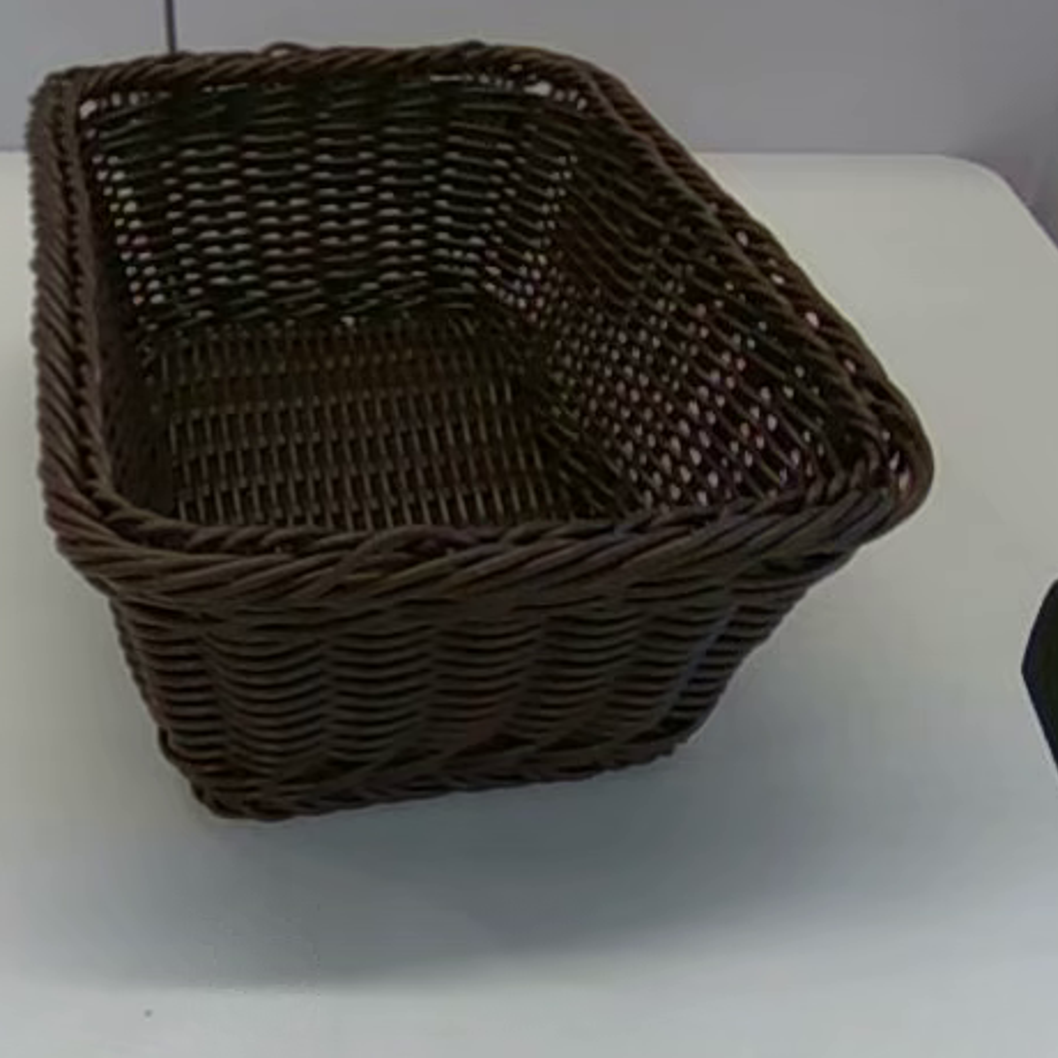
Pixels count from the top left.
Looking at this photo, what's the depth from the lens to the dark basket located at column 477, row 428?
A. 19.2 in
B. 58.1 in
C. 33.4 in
A
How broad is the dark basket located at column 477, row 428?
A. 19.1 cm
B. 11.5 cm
A
